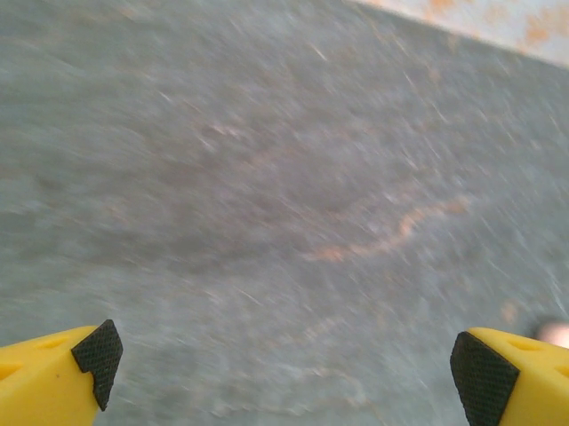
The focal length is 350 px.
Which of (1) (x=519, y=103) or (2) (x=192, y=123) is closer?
(2) (x=192, y=123)

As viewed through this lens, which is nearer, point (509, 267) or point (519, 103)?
point (509, 267)

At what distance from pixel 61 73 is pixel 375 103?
274 millimetres

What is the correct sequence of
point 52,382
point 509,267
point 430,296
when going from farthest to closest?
point 509,267
point 430,296
point 52,382

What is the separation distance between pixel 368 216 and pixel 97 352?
0.238 metres

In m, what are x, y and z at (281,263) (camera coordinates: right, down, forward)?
(0.001, 0.036, 0.256)

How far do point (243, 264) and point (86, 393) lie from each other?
0.163 m

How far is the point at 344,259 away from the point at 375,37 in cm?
26.5

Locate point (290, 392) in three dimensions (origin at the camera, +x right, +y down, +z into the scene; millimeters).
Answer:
(6, 115, 224)

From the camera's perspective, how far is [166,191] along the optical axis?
0.828 feet

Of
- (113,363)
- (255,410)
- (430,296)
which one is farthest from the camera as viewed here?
(430,296)

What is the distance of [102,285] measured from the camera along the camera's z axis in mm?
218

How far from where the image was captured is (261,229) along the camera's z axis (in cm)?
26.1

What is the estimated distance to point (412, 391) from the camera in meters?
0.246

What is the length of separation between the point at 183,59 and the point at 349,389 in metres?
0.293

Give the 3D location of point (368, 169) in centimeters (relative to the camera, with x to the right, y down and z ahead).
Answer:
(7.9, -3.9, 31.1)

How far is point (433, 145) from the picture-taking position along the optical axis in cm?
34.6

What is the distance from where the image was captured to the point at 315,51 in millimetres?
350

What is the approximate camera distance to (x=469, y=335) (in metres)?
0.091

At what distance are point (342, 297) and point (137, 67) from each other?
0.247 m

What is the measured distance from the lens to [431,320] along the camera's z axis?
0.271m

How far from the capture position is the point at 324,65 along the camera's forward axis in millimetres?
347

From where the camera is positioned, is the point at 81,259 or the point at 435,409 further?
the point at 435,409
